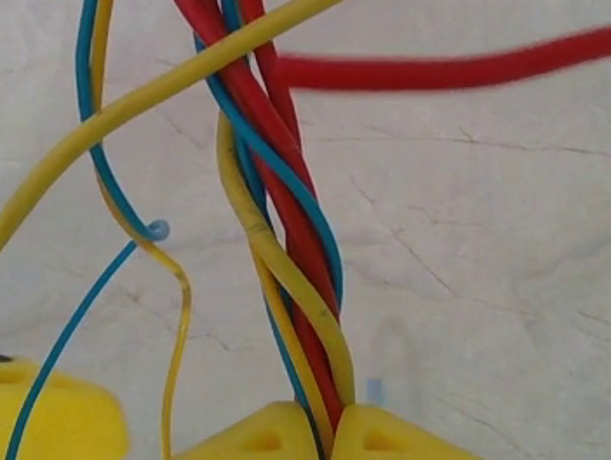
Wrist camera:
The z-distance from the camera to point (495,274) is 21 centimeters.
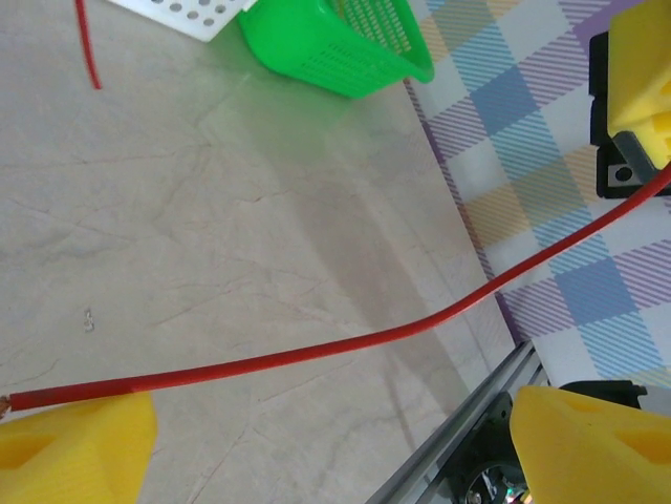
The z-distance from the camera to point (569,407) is 8 centimeters.
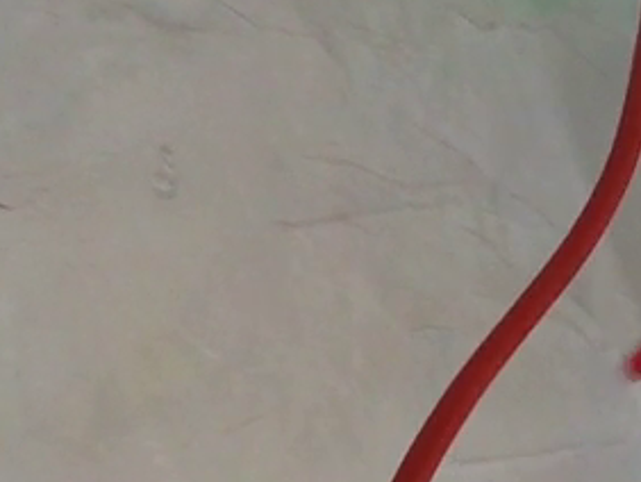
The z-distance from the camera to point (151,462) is 17 centimeters.
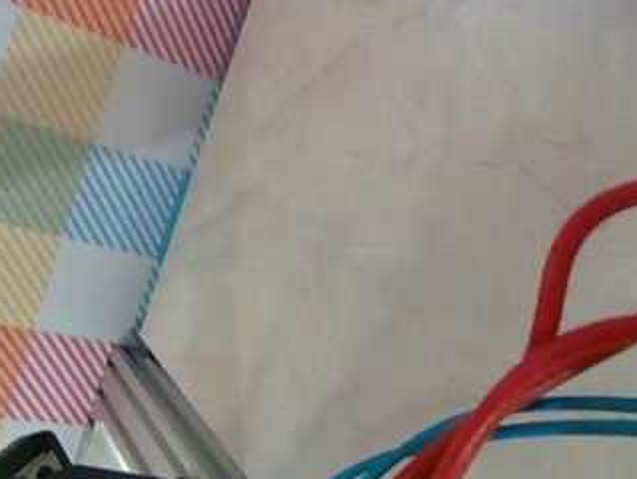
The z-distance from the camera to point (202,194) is 65 centimeters.
